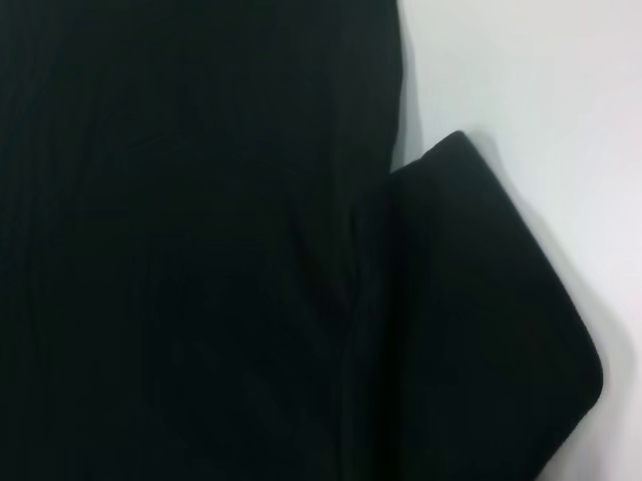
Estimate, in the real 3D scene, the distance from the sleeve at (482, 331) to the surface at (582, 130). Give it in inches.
3.2
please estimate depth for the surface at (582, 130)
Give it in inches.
8.8
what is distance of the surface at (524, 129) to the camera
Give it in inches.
9.3
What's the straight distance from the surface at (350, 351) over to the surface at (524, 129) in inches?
4.3
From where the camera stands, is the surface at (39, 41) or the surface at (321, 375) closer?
surface at (321, 375)
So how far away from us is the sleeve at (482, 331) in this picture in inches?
8.6
